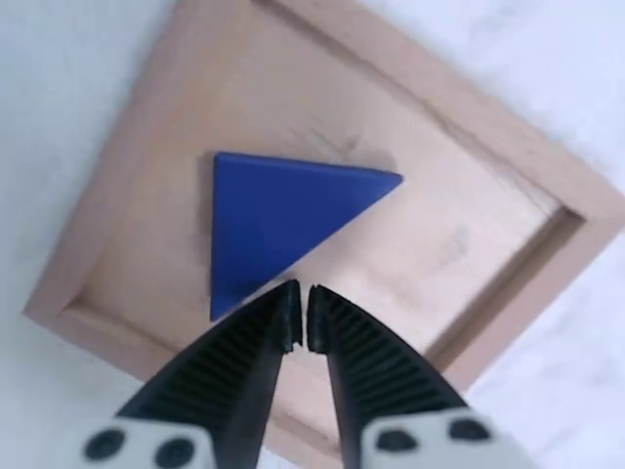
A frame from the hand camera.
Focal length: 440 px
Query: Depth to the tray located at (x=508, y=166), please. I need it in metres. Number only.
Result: 0.129
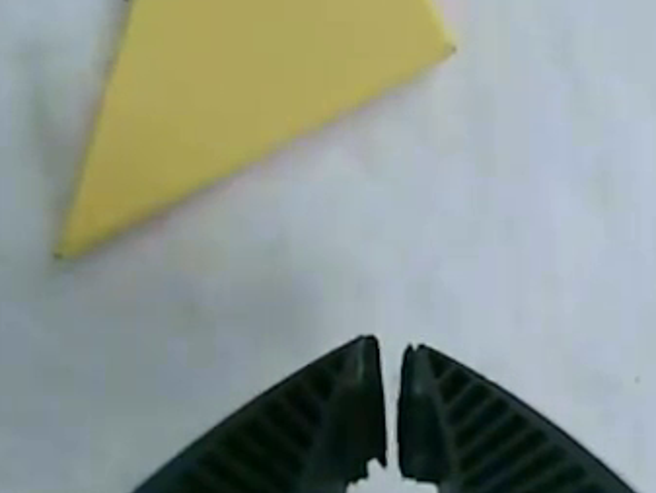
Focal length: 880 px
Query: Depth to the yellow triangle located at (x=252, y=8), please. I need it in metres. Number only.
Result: 0.150
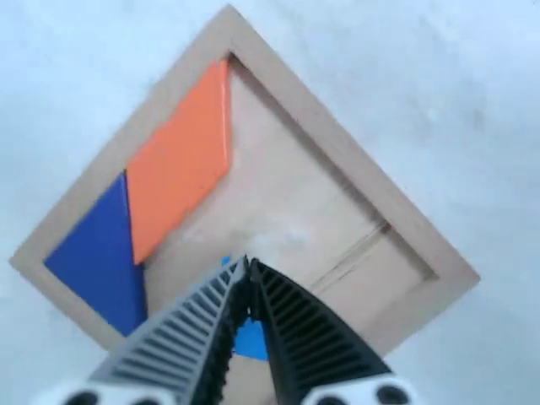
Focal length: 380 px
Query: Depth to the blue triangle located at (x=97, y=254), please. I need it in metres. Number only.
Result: 0.130
